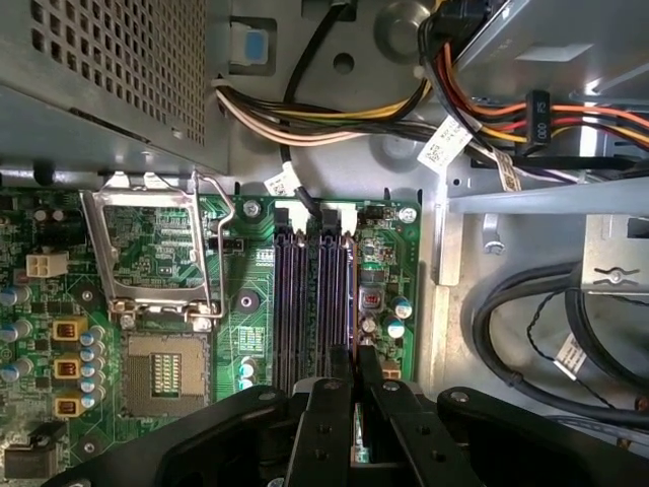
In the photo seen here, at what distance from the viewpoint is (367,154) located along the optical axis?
194 millimetres

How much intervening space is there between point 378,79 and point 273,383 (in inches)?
6.00

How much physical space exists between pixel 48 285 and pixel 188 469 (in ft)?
0.47

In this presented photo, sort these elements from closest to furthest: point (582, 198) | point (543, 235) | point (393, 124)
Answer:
point (582, 198), point (393, 124), point (543, 235)

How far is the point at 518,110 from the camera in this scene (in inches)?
6.43

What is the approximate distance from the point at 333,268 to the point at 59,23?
13.4 cm

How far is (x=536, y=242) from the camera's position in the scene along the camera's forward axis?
0.20 m

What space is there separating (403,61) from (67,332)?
7.98 inches

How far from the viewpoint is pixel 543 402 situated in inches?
7.74

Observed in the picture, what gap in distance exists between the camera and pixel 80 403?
0.607 feet

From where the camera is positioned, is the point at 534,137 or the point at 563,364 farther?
the point at 563,364

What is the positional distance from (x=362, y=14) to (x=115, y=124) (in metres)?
0.15

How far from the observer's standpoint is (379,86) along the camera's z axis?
191mm

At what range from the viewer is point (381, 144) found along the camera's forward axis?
0.19 metres

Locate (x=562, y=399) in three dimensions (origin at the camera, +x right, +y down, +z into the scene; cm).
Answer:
(11.6, 7.4, 19.4)

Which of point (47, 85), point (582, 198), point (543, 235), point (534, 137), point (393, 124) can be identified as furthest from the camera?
point (543, 235)

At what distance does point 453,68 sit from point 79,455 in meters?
0.24

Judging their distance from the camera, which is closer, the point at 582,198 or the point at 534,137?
the point at 582,198

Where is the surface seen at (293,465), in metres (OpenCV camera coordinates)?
(-0.006, 0.042, 0.076)

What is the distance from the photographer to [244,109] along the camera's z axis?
0.17 metres

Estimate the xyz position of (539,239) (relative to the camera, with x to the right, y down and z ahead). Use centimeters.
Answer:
(10.9, -0.4, 20.1)

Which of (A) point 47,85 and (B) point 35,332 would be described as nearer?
(A) point 47,85

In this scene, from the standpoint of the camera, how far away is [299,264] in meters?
0.18
